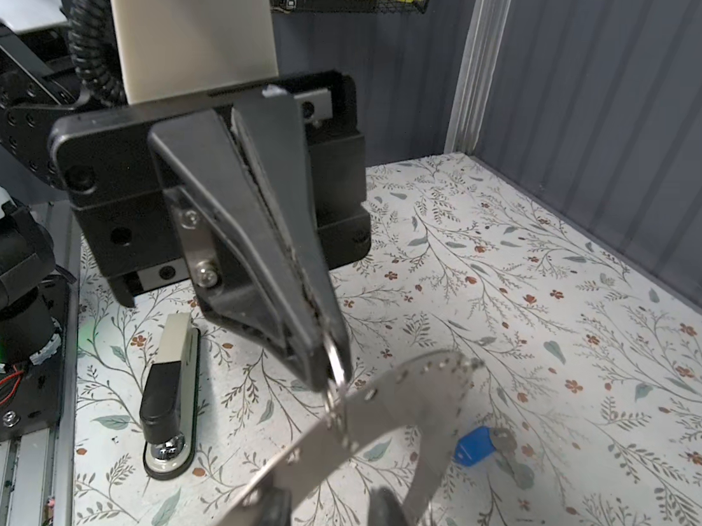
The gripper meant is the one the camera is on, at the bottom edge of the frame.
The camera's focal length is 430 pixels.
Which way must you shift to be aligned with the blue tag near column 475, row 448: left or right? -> right
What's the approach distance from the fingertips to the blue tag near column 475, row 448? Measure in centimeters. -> 21.2 centimeters
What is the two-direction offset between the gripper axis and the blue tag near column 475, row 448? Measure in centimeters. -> right: 13.2 centimeters; down: 22.2 centimeters
